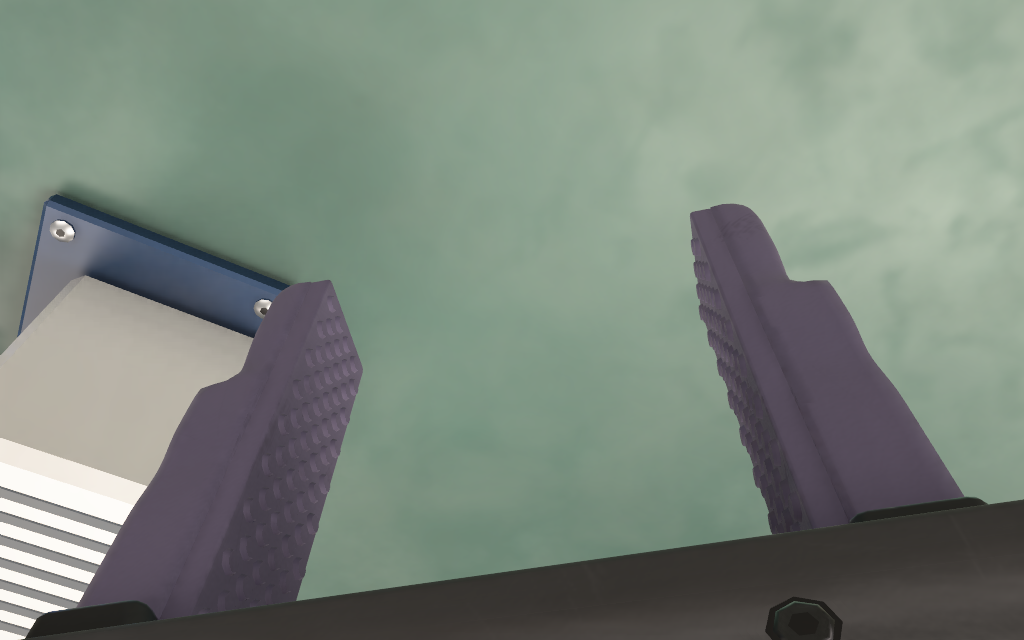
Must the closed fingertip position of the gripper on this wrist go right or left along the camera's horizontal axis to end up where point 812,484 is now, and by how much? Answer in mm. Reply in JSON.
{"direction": "right", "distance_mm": 29}

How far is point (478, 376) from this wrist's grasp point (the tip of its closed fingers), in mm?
173

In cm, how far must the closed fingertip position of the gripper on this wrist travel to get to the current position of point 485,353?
16.6

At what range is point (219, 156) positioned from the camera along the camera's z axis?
280 millimetres

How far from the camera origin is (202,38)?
0.856ft

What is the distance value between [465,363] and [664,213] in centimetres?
9.1

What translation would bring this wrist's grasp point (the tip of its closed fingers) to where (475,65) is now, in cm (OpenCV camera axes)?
(-1.2, -7.3, 11.1)

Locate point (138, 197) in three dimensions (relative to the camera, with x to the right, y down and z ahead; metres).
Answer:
(-0.124, -0.041, 0.288)

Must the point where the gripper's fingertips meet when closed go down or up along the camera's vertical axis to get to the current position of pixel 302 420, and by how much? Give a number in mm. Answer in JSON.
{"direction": "down", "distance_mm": 19}

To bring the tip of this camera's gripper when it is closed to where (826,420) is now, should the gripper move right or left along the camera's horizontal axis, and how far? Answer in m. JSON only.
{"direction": "right", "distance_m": 0.032}

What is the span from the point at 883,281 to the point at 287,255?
0.674 feet

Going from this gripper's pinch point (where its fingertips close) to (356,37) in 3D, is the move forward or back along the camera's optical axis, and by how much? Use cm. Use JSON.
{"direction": "forward", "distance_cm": 10.7}

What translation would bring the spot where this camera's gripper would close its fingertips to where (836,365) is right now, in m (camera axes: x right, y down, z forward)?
(0.036, 0.010, -0.053)

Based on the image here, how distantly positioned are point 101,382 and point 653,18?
194 mm

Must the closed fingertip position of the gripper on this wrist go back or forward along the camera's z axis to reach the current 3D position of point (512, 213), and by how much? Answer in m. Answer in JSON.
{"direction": "forward", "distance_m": 0.136}

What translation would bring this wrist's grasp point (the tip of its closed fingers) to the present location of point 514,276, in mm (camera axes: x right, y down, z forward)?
(0, -11, 149)

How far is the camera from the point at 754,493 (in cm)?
35.1

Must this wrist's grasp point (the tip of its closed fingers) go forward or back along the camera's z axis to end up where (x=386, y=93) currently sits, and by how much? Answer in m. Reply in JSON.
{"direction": "forward", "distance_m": 0.116}

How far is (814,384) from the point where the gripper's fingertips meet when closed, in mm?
66

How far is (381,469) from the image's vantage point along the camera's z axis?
34.7 centimetres
